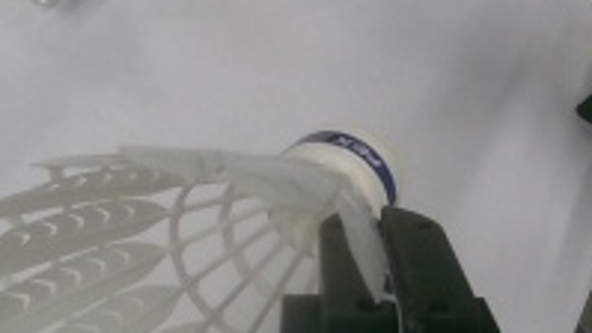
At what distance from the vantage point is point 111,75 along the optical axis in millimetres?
303

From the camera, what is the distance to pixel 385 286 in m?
0.092

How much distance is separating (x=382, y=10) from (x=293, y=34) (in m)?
0.062

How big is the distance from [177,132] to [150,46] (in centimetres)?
4.6

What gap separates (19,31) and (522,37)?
28.8 cm

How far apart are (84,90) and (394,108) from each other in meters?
0.158

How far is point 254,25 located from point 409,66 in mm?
90

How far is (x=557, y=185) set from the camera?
0.370 meters

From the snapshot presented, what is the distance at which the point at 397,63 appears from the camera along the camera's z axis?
36.5cm

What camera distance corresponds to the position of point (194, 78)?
317 millimetres

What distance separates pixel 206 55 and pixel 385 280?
248 millimetres

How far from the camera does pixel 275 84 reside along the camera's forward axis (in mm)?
332

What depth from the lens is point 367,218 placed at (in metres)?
0.127

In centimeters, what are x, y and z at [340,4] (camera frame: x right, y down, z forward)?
(2.5, -9.0, 36.8)

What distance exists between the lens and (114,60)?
1.004ft

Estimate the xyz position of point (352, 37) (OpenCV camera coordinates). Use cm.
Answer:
(3.1, -7.0, 36.2)

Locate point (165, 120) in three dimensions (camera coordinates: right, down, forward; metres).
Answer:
(-0.060, -0.021, 0.303)

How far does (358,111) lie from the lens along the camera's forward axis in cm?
34.2
